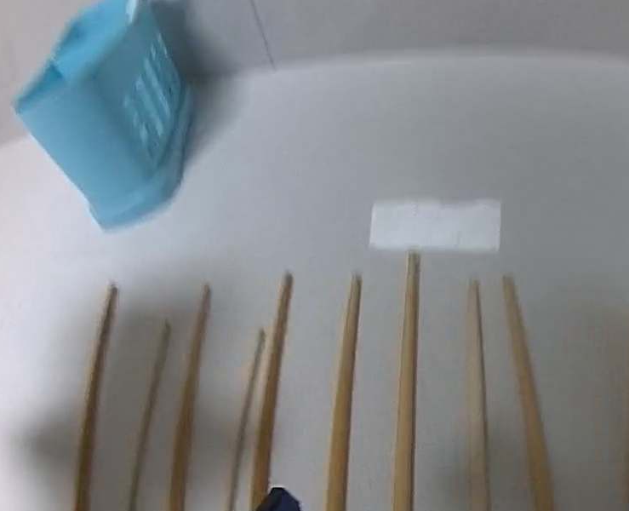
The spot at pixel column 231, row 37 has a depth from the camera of 44.5 cm.
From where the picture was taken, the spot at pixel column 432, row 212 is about 31.3 cm away.
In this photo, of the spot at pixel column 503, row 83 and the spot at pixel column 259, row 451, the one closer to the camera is the spot at pixel column 259, row 451.
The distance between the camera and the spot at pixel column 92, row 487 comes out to 27.3 cm.
